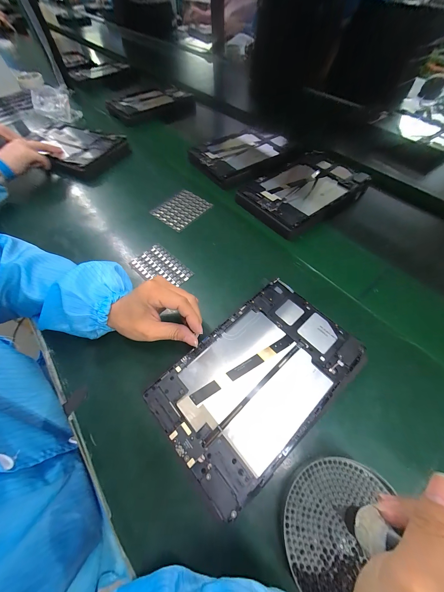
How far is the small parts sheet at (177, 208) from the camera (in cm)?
43.7
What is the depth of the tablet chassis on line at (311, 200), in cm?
44.2
